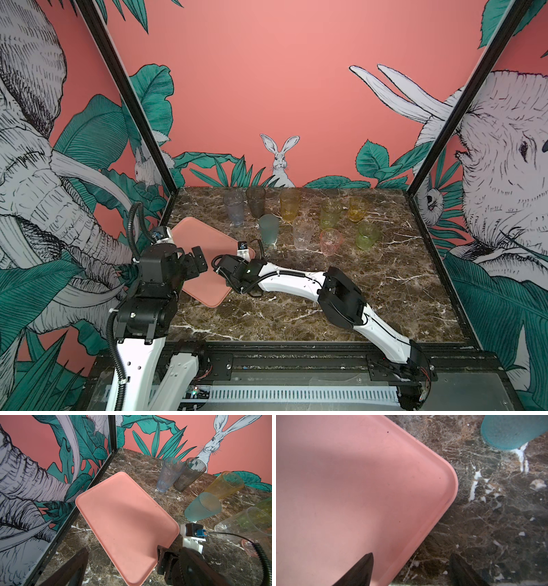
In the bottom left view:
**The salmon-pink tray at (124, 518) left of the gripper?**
Yes

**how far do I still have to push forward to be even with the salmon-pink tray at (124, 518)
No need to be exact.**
I'd say 26 cm.

